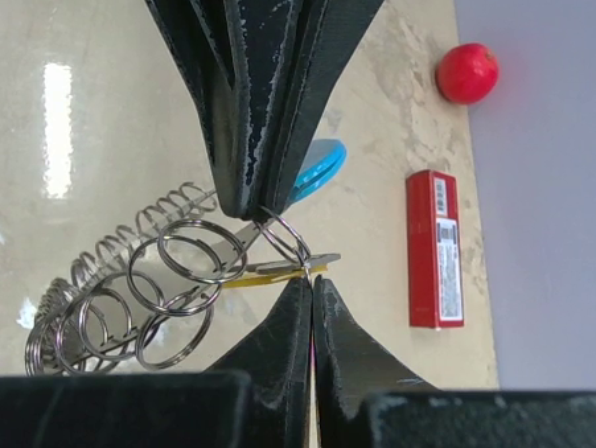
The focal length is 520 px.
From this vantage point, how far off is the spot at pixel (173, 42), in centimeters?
12.4
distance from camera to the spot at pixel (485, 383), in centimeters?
67.8
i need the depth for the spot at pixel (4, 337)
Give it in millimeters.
394
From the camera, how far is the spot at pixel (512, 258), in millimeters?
683
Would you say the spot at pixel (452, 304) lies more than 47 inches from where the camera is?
No.
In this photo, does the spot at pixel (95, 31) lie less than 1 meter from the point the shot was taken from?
Yes.
